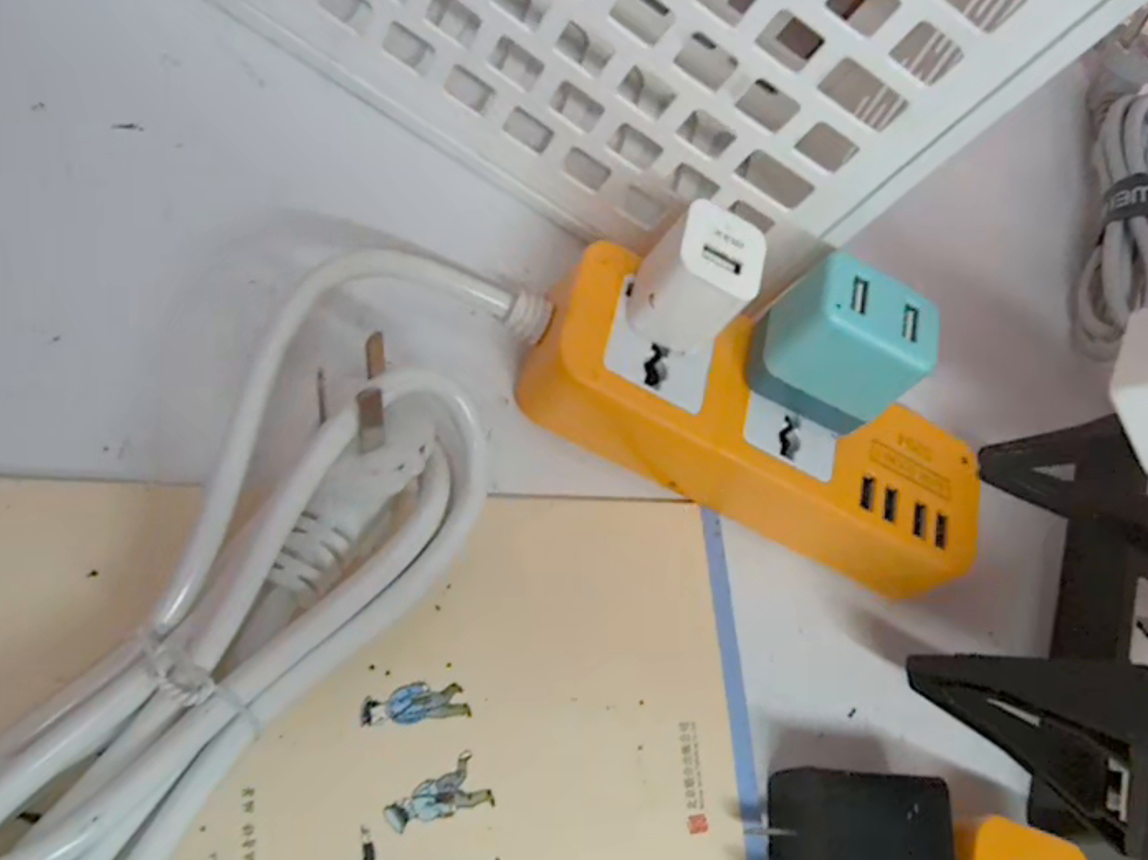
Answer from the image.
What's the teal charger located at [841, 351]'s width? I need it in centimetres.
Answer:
4.8 cm
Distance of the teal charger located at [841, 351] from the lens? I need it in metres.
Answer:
0.321 m
